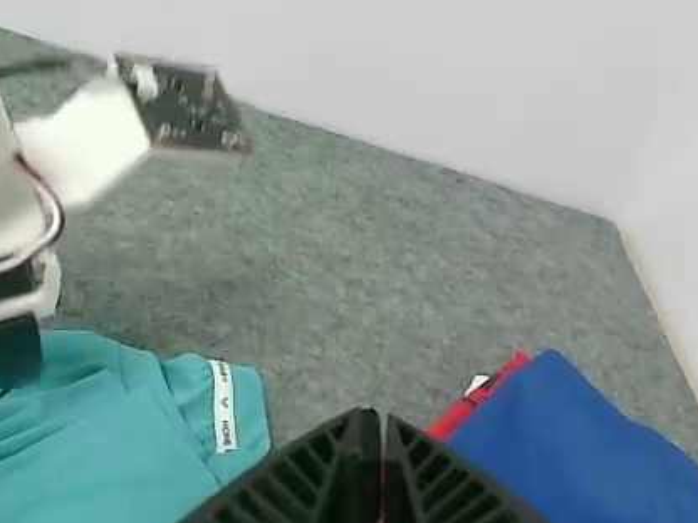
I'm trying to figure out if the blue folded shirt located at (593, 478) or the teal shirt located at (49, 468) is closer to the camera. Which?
the teal shirt
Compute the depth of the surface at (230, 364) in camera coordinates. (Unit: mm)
434 millimeters
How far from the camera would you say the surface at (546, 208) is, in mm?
704 millimeters
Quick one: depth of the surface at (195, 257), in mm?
480 millimeters
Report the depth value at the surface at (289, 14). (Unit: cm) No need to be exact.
56 centimeters
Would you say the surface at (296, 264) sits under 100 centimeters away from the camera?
yes
